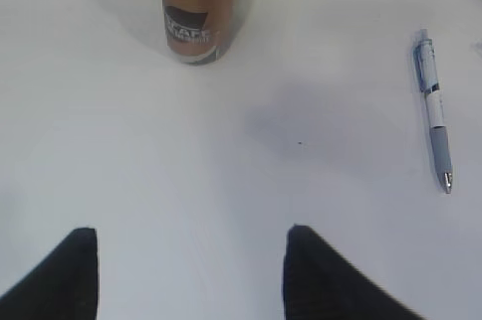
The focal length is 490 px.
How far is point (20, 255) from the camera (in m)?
0.399
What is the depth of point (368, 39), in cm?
45.2
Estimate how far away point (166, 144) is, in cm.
42.5
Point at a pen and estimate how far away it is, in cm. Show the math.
Location: (425, 57)
Opposite edges: (421, 33), (448, 193)
Size in pixels = √((448 - 421)² + (193 - 33)²) = 162 px
True size ≈ 14.7 cm
Distance from the camera = focal length · true size / size in pixels = 490 · 14.7 / 162 = 44.5 cm
